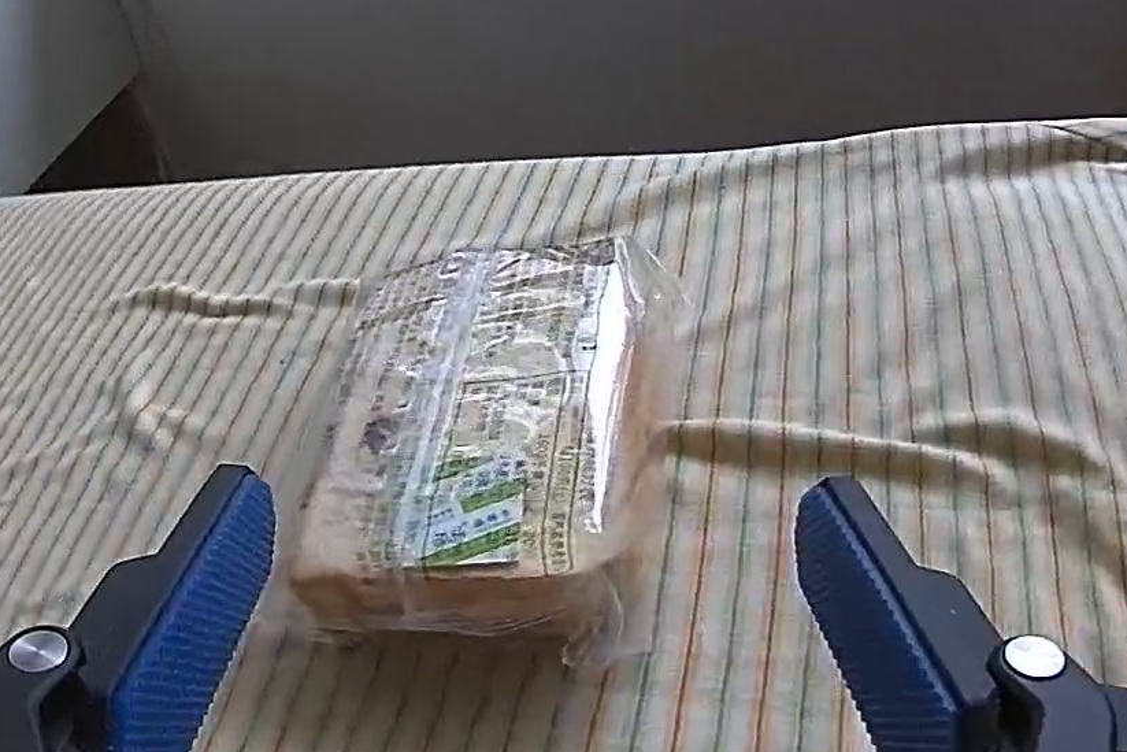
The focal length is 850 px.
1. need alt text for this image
A plastic-wrapped package with printed text lies on striped fabric in front of an open blue-and-black gripper.
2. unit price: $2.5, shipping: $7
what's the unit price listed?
$2.5
3. How far should the jaws open to grab the green printed label at [481, 518]?
0.9 inches
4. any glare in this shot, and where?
yes, on the shiny plastic wrap
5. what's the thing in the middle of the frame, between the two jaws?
a block-shaped package in clear plastic
